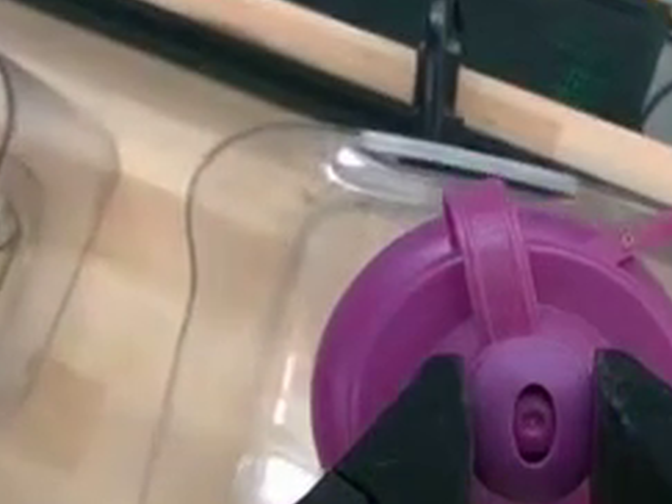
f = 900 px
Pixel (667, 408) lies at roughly 8.6 cm from the camera.
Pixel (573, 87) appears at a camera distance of 74.6 cm.
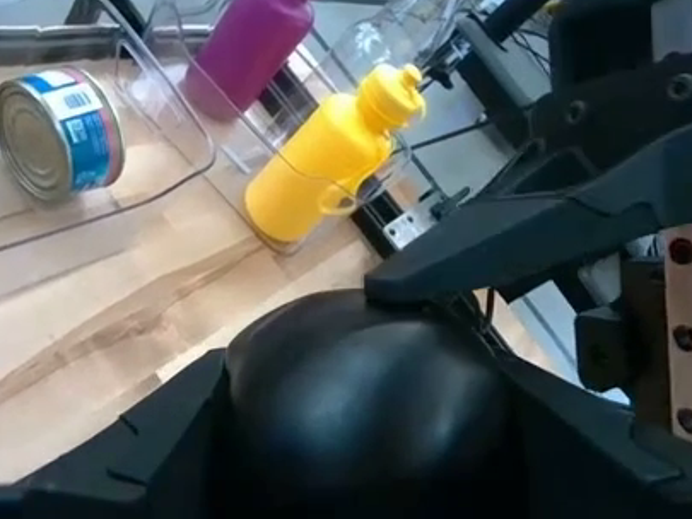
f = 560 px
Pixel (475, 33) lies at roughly 91.2 cm from the camera.
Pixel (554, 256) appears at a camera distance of 9.9 cm.
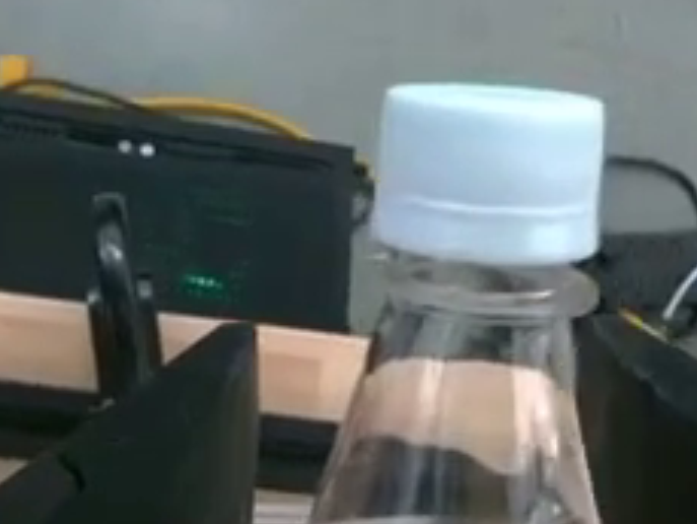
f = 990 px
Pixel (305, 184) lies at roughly 67.3 cm from the camera.
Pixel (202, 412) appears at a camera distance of 8.3 cm.
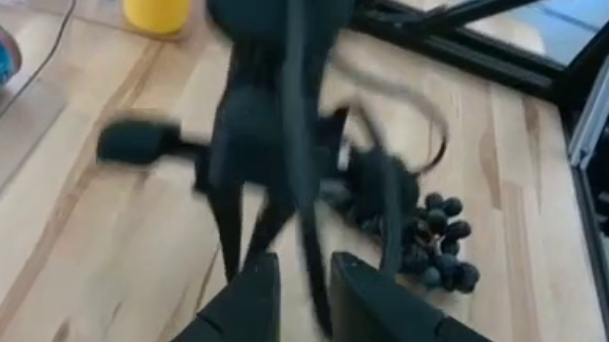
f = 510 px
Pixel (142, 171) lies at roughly 43.4 cm from the camera.
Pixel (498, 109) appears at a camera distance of 65.9 cm.
